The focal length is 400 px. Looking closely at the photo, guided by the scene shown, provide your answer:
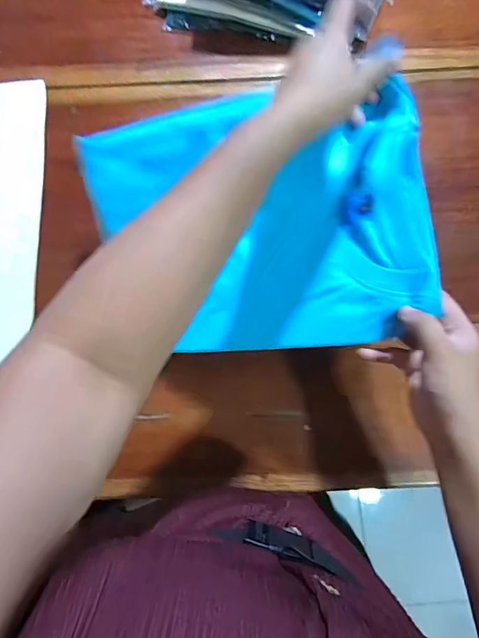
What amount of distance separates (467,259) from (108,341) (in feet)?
1.687

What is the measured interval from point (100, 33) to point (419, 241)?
610 mm

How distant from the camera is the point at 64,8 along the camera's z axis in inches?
23.74

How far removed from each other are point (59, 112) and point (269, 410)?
0.525m

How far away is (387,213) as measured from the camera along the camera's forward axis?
1.153ft

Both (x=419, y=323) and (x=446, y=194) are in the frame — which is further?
(x=446, y=194)

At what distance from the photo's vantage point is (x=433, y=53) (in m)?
0.606

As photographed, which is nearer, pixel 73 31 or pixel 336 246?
pixel 336 246

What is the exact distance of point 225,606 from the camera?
189 mm

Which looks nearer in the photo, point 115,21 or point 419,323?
point 419,323

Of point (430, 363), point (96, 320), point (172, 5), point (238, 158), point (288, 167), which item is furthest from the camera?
point (172, 5)

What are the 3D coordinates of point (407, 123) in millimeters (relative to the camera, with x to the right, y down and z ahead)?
(145, -169, 346)

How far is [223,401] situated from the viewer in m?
0.478

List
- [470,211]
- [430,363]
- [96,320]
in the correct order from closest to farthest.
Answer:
[96,320] < [430,363] < [470,211]

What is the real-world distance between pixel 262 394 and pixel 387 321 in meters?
0.192

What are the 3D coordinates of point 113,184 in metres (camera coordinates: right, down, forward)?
(-0.138, -0.148, 0.438)

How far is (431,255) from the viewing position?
0.340 m

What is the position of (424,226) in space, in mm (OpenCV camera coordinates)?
(159, -80, 343)

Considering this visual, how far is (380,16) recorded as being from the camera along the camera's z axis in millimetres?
621

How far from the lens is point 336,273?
1.220 feet

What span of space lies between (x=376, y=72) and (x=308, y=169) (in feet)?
0.312

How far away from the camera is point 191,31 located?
60.7 centimetres

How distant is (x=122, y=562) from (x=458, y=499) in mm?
263
